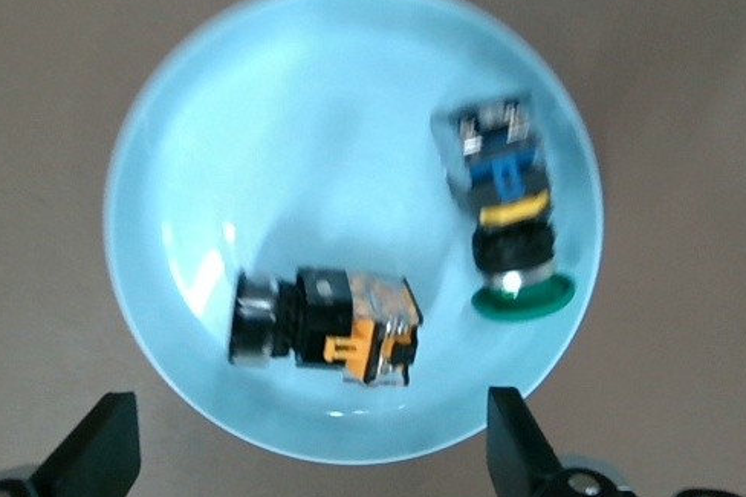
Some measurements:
If the image were displayed upside down on a monitor, which of the small orange switch at pixel [332, 324] or the green cap at pixel [506, 213] would a viewer see further up the screen? -> the small orange switch
In a left-right flipped copy of this picture, which side would the green cap at pixel [506, 213] be on relative to the small orange switch at pixel [332, 324], left or right? -> left
From the camera's view, which side of the gripper is the green cap at pixel [506, 213] on, right or left? -> right
